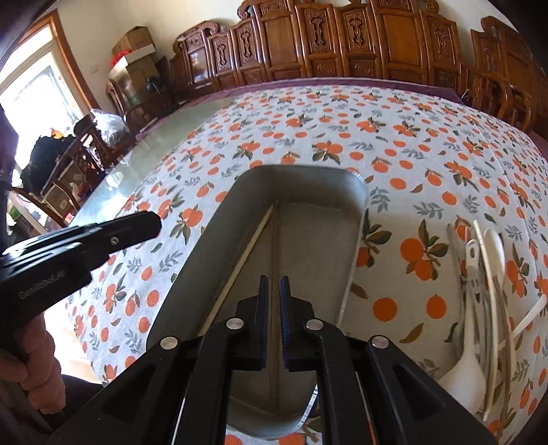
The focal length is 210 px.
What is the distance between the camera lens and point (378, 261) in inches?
6.74

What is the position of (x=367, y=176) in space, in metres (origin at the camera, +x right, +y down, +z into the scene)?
(0.117, -0.068, 0.237)

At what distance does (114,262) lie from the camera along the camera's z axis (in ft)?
0.880

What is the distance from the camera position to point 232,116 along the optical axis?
0.483 m

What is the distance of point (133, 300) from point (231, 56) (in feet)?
5.109

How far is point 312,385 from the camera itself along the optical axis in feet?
0.410

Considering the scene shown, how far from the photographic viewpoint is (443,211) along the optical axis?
17.8 cm

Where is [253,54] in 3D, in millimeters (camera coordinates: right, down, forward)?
(-123, -1141, 1009)

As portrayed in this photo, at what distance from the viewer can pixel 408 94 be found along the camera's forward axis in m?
0.375

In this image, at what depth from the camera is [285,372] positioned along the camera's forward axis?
136 mm

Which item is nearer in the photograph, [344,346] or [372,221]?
[344,346]

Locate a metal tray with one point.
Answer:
(356, 219)

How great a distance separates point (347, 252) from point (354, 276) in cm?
2.4

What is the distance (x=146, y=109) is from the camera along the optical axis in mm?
1259

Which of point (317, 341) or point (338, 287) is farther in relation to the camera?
point (338, 287)

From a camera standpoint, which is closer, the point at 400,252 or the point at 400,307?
the point at 400,307

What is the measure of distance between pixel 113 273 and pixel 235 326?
29.2 centimetres

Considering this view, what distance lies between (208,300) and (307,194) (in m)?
0.143
